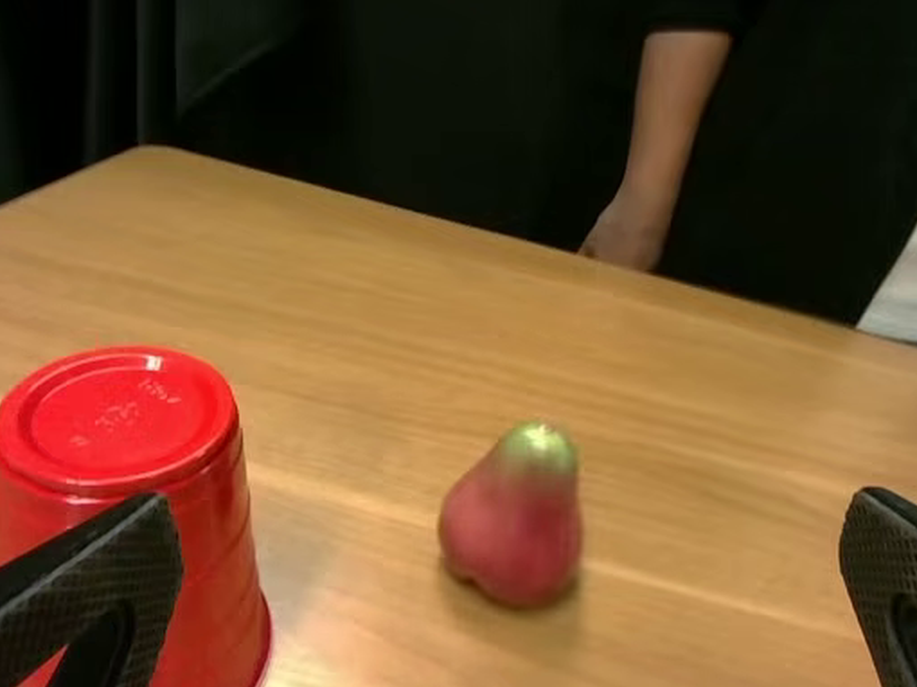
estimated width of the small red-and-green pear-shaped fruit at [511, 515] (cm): 5.8
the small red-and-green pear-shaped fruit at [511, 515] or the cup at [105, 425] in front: cup
